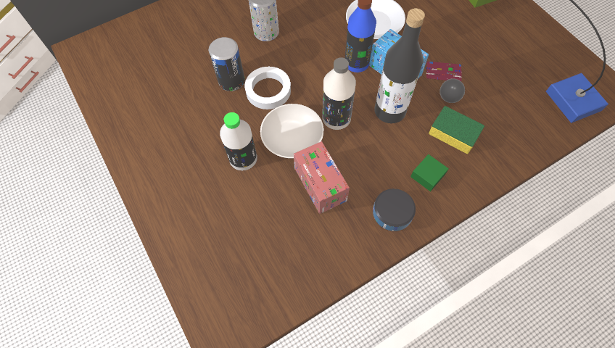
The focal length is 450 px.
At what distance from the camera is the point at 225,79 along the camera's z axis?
1.057m

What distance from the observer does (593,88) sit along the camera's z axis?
1.056 m

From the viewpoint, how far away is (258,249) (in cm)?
92.6

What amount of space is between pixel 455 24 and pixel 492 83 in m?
0.205

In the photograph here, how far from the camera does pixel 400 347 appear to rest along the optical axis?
599 mm

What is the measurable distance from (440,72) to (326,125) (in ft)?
1.067

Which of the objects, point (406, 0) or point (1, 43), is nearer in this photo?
point (406, 0)

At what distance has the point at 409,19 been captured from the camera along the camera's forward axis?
802 millimetres

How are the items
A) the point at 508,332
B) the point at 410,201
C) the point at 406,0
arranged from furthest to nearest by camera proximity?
1. the point at 508,332
2. the point at 406,0
3. the point at 410,201

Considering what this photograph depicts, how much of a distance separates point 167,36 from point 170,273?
63.5 centimetres

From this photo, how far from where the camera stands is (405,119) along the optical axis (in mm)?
1061

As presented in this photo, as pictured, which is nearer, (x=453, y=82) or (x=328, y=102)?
(x=328, y=102)

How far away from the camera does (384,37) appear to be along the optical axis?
1069mm

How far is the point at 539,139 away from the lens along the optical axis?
103.2 cm

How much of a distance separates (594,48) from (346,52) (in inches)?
67.85

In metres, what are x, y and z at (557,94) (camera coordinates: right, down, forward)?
(0.589, -0.187, 1.057)

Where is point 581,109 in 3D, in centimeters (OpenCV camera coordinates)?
(62.9, -14.9, 103.0)
